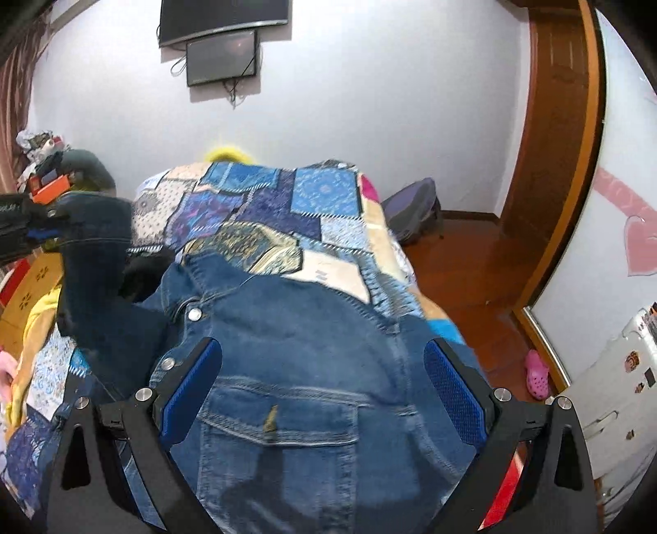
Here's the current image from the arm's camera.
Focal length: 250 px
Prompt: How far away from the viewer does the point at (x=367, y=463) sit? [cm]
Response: About 15.2 centimeters.

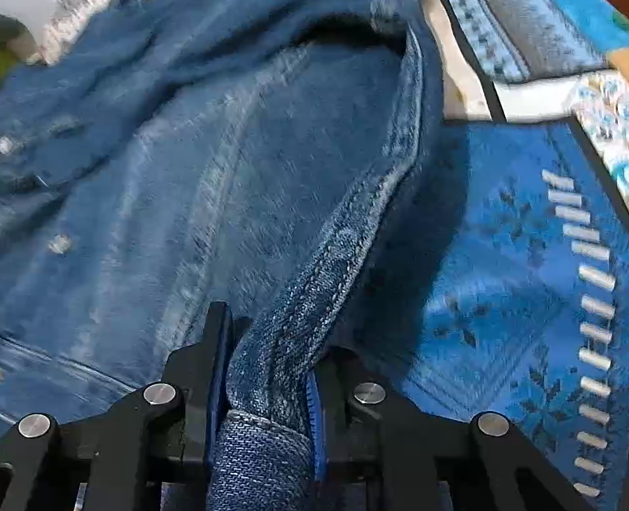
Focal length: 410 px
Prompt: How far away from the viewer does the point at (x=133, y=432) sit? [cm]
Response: About 6.4 centimeters.

